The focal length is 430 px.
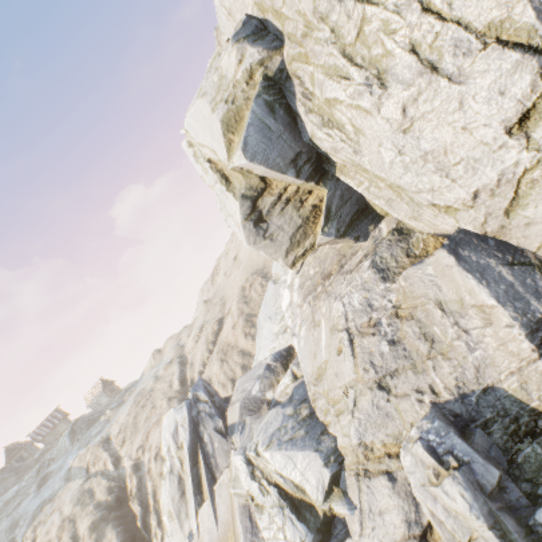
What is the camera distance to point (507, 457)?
10.8m

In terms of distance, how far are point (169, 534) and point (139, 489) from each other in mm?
10341

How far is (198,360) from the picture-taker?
1685 inches

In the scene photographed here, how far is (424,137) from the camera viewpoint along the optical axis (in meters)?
11.3

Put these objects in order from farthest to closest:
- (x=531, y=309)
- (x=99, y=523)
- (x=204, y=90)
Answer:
1. (x=99, y=523)
2. (x=204, y=90)
3. (x=531, y=309)

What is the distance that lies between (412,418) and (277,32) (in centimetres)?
1353

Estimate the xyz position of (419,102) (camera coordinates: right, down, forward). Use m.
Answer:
(3.97, -4.47, 10.87)

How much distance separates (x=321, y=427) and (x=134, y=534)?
889 inches

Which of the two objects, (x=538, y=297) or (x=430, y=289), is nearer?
(x=538, y=297)

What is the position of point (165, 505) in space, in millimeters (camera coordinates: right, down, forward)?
(-5899, 13595, 26097)

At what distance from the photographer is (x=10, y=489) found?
7517 centimetres

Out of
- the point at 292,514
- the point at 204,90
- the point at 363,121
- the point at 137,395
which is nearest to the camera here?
the point at 363,121

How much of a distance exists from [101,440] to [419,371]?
44.4m

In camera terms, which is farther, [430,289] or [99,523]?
[99,523]

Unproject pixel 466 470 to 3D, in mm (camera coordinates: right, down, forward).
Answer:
(4998, 5077, 10307)

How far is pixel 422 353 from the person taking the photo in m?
13.1

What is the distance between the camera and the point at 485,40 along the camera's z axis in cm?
898

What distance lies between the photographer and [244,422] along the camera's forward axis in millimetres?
20037

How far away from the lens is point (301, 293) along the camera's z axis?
19.2m

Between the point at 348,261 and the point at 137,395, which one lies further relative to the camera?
the point at 137,395

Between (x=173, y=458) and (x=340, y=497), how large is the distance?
12.2 m

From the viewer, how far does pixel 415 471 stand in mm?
11115

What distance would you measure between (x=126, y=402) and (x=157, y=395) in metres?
15.9
